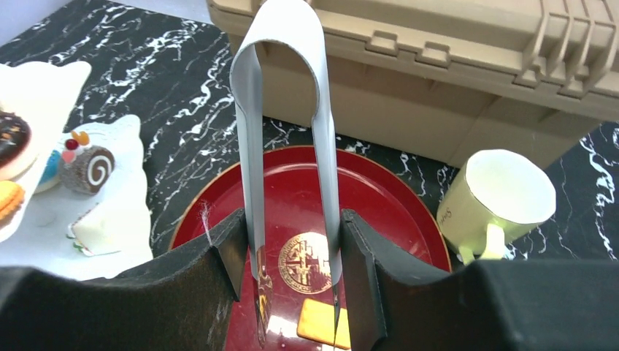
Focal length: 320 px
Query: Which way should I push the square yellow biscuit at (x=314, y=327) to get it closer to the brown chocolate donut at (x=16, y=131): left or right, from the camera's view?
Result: Left
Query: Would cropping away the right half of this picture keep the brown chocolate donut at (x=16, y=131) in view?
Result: Yes
